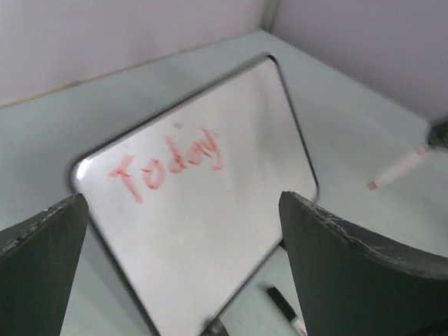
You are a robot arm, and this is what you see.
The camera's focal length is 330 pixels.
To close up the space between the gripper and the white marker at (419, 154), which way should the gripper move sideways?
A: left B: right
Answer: B
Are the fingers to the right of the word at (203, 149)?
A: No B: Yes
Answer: A
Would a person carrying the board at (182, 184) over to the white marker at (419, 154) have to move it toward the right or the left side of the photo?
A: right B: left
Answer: A
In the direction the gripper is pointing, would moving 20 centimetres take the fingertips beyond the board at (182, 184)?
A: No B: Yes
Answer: B
